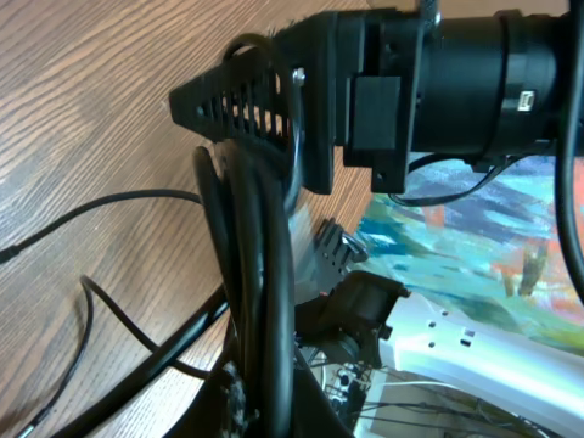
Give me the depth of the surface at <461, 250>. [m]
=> 1.131
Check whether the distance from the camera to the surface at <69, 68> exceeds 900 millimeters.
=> no
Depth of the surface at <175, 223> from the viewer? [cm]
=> 43.7
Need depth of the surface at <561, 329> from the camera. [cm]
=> 118.6
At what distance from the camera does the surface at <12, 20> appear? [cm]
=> 35.9
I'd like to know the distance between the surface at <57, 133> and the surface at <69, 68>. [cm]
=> 7.1
